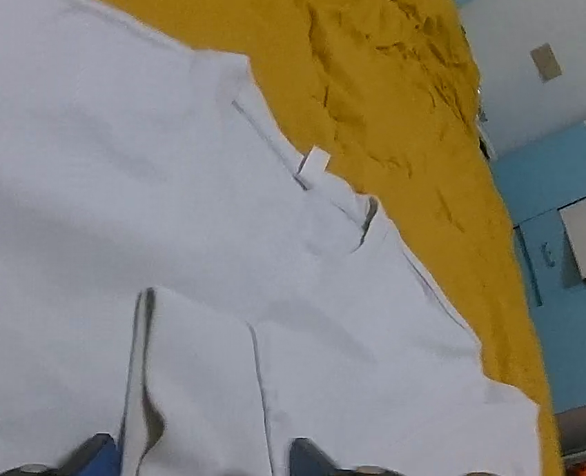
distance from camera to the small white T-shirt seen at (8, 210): 5.7 in
